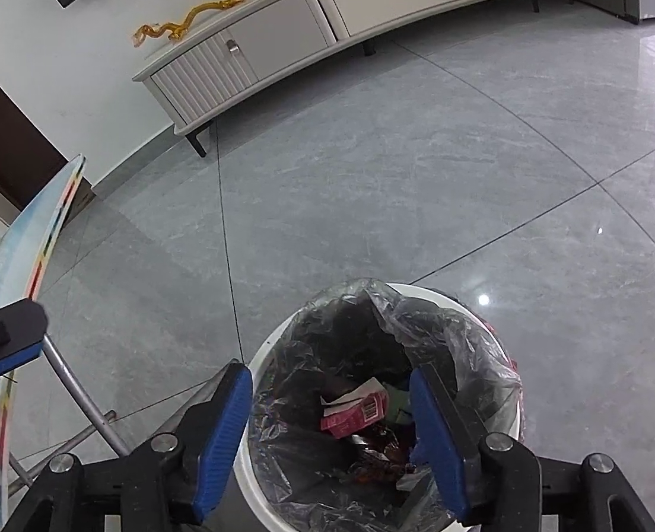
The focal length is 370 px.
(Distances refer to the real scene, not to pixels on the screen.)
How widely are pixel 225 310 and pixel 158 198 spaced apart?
68.5cm

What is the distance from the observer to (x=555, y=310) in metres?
0.497

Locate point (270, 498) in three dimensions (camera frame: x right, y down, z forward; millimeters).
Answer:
(-48, 192, 257)

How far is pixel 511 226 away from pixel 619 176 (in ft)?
0.979

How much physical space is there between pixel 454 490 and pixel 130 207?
149.0 cm

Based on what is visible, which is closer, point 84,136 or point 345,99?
point 345,99

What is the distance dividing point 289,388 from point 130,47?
142.0 cm

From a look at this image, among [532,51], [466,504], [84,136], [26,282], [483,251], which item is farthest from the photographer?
[84,136]

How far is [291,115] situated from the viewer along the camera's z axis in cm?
114.8

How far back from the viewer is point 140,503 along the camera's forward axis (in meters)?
0.054

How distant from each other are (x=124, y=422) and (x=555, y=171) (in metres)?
1.102

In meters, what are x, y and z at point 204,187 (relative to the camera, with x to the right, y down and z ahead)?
(-0.389, -0.251, 1.099)

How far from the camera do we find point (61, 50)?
960mm

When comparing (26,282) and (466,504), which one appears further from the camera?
(26,282)

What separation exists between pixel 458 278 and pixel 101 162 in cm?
157.1

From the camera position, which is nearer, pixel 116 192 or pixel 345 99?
pixel 345 99

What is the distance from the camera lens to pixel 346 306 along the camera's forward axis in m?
0.313

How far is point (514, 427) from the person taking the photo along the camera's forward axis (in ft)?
0.709

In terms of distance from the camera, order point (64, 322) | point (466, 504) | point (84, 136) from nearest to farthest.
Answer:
point (466, 504), point (64, 322), point (84, 136)

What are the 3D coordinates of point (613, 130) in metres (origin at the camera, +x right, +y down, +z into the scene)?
(0.683, -0.336, 0.632)

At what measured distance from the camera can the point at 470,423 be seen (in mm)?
84

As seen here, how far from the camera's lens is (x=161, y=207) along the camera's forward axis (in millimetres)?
1158

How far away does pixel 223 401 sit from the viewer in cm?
9.3
